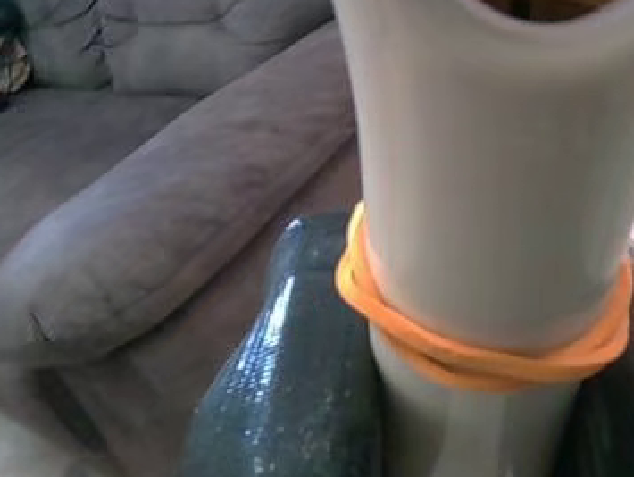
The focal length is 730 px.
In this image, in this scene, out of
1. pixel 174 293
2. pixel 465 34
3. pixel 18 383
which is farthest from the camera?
pixel 18 383

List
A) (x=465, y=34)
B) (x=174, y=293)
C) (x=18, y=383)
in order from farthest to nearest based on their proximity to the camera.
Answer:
(x=18, y=383)
(x=174, y=293)
(x=465, y=34)

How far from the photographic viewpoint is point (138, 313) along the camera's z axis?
0.67 m

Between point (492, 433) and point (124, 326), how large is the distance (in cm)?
63.3

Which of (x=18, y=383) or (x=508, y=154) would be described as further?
(x=18, y=383)

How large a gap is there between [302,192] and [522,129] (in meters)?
0.76

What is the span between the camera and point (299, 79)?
86.5 centimetres

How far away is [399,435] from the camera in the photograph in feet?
0.23

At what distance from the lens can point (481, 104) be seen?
0.07 meters

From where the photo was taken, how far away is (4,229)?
0.99 metres

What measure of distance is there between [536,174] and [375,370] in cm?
2.5

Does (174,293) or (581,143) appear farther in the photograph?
(174,293)

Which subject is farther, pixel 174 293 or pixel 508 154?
pixel 174 293

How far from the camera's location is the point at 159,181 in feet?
2.58

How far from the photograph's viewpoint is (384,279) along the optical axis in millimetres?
64

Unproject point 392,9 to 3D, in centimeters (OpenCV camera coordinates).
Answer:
(0.7, -2.1, 6.6)

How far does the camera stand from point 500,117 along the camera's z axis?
68 millimetres

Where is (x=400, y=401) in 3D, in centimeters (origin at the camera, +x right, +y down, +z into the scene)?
(0.8, 1.5, 6.7)

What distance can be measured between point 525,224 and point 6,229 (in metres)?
1.00

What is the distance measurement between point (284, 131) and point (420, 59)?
0.76 meters

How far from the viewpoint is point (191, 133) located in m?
0.85

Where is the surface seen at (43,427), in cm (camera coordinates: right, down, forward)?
(-32.1, 22.3, 92.0)
